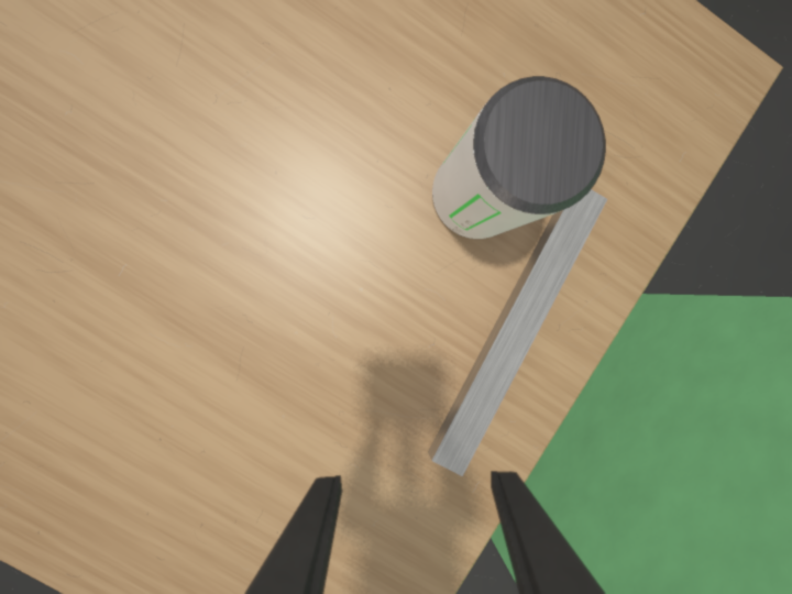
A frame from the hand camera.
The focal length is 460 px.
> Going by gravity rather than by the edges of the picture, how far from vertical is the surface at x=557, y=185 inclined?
90°
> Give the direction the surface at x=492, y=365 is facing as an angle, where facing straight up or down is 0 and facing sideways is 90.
0°
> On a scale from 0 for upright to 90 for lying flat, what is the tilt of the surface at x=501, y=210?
0°
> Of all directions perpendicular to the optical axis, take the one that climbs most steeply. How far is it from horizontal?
5°
